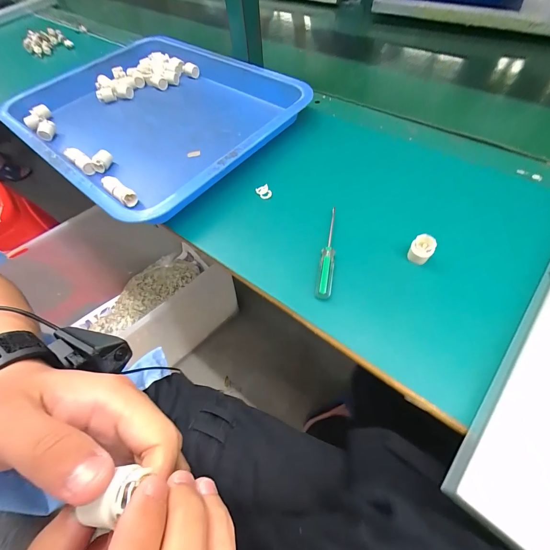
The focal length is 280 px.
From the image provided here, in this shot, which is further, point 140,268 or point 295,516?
point 140,268

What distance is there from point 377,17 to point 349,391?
97.3 cm

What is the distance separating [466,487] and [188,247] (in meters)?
1.187

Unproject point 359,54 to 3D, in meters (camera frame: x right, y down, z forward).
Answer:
(0.235, -0.616, 0.782)

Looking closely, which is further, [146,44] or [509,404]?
[146,44]

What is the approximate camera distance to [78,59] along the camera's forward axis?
25.08 inches

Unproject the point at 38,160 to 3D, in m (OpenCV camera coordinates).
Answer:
(-1.365, -0.658, 1.614)

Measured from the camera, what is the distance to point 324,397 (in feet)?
2.879

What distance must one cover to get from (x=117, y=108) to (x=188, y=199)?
32.9 cm

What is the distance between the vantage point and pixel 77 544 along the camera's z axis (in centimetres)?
11.4

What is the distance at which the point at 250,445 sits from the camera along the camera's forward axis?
361 mm

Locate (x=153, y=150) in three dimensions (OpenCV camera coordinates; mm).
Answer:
(-203, -207, 467)

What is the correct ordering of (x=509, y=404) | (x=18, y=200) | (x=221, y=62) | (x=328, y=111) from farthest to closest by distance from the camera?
(x=18, y=200) → (x=221, y=62) → (x=328, y=111) → (x=509, y=404)

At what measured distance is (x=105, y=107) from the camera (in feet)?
1.670

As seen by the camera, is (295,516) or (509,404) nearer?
(509,404)

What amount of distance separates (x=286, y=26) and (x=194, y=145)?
0.600 meters

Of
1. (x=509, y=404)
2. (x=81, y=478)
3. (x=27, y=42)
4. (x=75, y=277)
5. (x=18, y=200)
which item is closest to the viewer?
(x=81, y=478)

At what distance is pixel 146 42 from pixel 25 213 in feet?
2.083

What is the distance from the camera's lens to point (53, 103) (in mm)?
520

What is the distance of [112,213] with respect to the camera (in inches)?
12.30

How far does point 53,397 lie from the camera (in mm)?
139

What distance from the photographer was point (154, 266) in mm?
1112

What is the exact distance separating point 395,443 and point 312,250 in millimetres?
432
